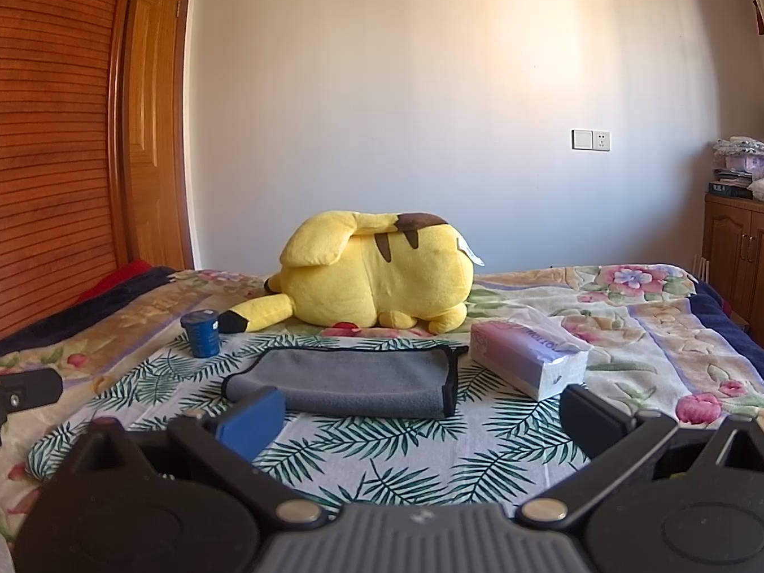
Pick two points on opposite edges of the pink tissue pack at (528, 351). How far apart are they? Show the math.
Real span ≈ 10.3 cm
Endpoints: (508, 382), (549, 320)
Span in the image = √((549 − 508)² + (382 − 320)²) = 74 px
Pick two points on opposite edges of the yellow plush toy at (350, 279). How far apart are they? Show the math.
Real span ≈ 21.6 cm
Endpoints: (350, 212), (350, 322)
Span in the image = 322 − 212 = 110 px
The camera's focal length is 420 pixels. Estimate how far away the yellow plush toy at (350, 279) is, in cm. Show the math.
Depth = focal length × real span ÷ span in the image = 420 × 21.6 ÷ 110 = 82.5 cm
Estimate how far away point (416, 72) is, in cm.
162.4
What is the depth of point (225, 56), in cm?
167.3
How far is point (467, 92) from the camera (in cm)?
162.6
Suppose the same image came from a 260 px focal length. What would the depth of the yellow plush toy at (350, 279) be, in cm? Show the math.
Depth = focal length × real span ÷ span in the image = 260 × 21.6 ÷ 110 = 51.1 cm
